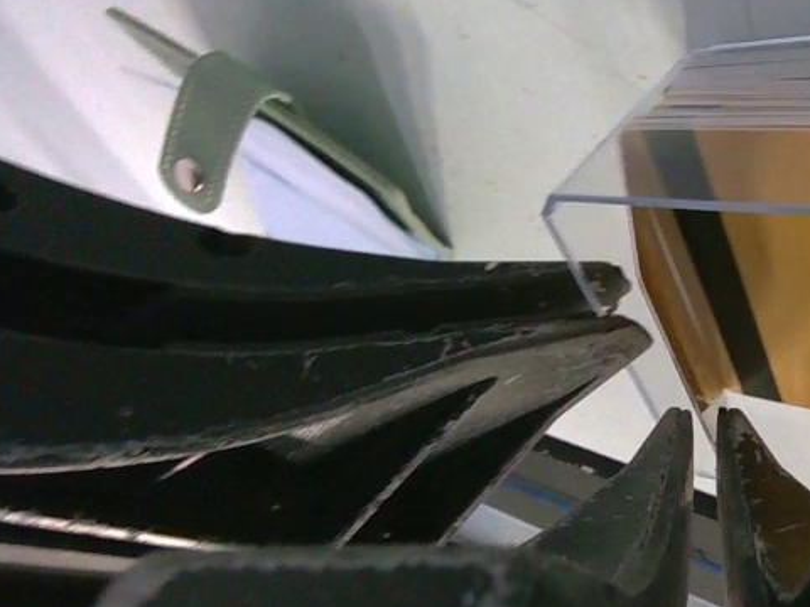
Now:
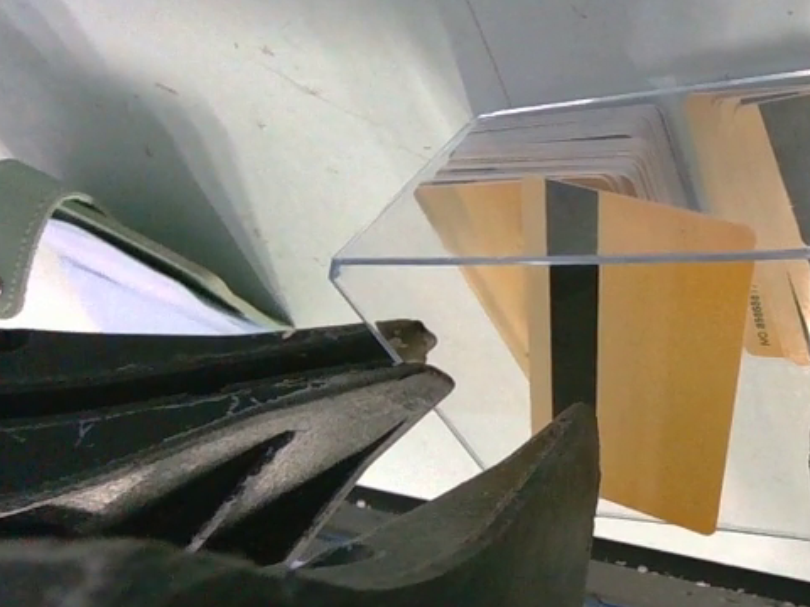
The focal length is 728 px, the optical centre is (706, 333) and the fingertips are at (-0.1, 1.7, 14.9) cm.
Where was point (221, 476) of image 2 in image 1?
[422, 417]
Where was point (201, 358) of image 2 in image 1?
[409, 282]
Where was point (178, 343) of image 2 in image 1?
[387, 263]
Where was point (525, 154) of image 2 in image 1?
[757, 91]
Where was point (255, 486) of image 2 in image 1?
[453, 430]
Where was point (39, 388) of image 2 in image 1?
[264, 299]
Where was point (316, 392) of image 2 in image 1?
[524, 340]
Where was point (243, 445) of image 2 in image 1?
[448, 389]
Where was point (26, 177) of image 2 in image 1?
[236, 73]
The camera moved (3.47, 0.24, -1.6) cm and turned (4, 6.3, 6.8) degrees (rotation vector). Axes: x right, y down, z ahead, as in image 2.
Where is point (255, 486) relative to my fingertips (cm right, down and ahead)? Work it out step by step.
Same point in image 1: (453, 430)
Lens distortion: small
With the camera's turn undone = (453, 430) rotated by (-4, -6.3, -6.8) degrees = (373, 524)
Shift in x = 373 - 255 = 118 px
Pixels from centre = 373 - 706 = -333 px
Depth = (focal length * move right - pixels from centre * move ahead) / shift = (728 * 3.47 - (-333) * (-1.6)) / 118 = (2526.16 - 532.8) / 118 = 1993.36 / 118 = 16.9 cm
Right of the camera = (x - centre x) * depth / focal length = (255 - 706) * 16.9 / 728 = -10.5 cm
Down from the camera = (y - centre y) * depth / focal length = (486 - 333) * 16.9 / 728 = 3.6 cm
From the fingertips = (right, down, depth) - fingertips = (-10.5, 3.6, 16.9) - (-0.1, 1.7, 14.9) = (-10.4, 1.9, 2.0) cm
Between the fingers? no
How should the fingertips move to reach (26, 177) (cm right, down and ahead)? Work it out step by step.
Same point in image 1: (236, 73)
Lens distortion: small
With the camera's turn undone = (236, 73) rotated by (-4, -6.3, -6.8) degrees = (98, 175)
Shift in x = 98 - 26 = 72 px
Pixels from centre = 98 - 706 = -608 px
Depth = (focal length * move right - pixels from centre * move ahead) / shift = (728 * 3.47 - (-608) * (-1.6)) / 72 = (2526.16 - 972.8) / 72 = 1553.36 / 72 = 21.6 cm
Right of the camera: about -20.4 cm
Down from the camera: about -4.7 cm
From the fingertips = (right, down, depth) - fingertips = (-20.4, -4.7, 21.6) - (-0.1, 1.7, 14.9) = (-20.3, -6.4, 6.7) cm
Between the fingers? no
